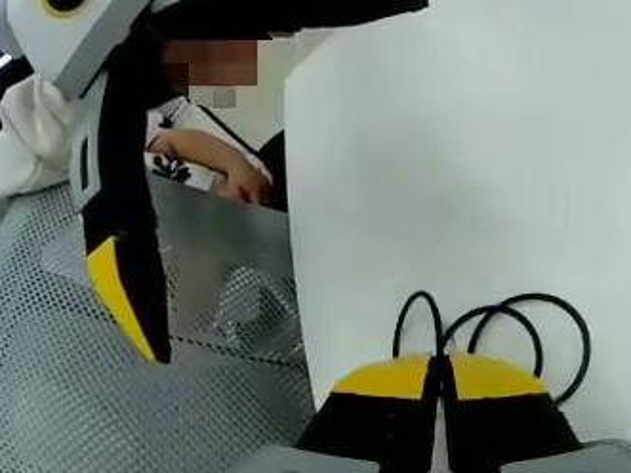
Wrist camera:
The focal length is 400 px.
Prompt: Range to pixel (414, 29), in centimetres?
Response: The camera is 29.2 cm from pixel (414, 29).

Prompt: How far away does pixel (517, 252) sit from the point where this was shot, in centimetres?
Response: 13.7 cm or so.

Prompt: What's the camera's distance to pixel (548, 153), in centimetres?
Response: About 14.3 cm.

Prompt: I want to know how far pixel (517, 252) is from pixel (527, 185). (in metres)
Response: About 0.030 m apart.

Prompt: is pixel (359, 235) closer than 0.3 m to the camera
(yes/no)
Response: yes

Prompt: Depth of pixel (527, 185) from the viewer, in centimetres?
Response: It's 14.6 cm away.

